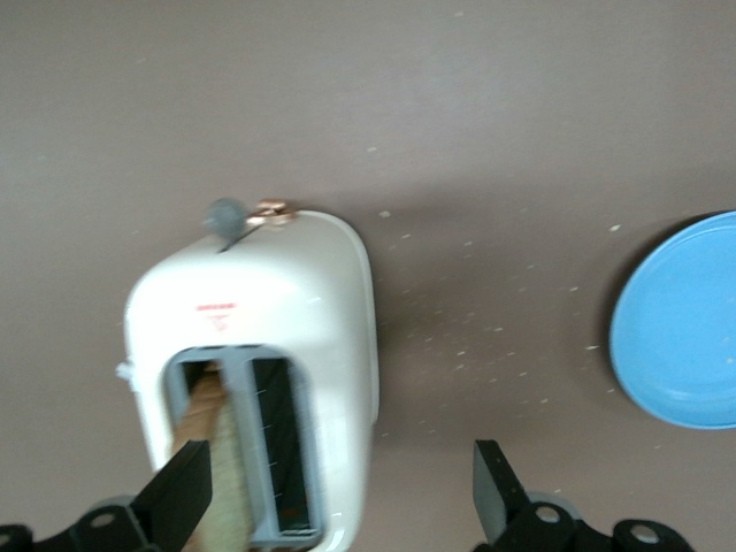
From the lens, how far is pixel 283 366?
27.4 cm

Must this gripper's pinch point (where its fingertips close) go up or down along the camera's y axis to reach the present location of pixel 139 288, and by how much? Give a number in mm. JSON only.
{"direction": "up", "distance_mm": 58}

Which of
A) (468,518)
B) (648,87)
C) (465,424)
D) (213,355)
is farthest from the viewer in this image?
(468,518)

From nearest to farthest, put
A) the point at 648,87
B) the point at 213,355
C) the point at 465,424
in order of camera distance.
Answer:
the point at 213,355 < the point at 648,87 < the point at 465,424

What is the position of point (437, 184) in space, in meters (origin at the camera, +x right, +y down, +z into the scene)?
(0.055, -0.081, 0.375)

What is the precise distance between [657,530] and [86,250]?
45.5cm

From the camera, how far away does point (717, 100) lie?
0.346 metres

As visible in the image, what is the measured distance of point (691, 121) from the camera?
351mm

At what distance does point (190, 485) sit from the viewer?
13.4cm

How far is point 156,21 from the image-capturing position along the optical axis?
0.348m

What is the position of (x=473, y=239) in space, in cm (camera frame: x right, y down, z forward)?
(8.8, -3.6, 38.7)

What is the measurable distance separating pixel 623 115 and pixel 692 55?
2.44 inches

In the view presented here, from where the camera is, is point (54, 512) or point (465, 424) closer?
point (465, 424)

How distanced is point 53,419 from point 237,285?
370mm

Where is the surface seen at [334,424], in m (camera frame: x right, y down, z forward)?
(-0.022, 0.084, 0.260)

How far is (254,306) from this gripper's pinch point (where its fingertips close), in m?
0.104

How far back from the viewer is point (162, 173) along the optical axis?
382 mm

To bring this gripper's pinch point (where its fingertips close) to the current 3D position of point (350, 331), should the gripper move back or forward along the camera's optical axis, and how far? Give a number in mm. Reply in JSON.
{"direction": "forward", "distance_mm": 103}

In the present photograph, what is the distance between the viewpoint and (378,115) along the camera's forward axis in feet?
1.185

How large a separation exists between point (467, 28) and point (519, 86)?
0.197 feet

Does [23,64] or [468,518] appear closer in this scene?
[23,64]

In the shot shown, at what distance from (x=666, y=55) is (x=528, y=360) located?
271 millimetres

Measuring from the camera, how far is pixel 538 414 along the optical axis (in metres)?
0.432

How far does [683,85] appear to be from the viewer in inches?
13.56

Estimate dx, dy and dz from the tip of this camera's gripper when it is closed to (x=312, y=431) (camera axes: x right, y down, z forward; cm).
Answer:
(-2.5, 2.7, 9.8)

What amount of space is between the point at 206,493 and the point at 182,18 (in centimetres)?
35.4

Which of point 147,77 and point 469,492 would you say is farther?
point 469,492
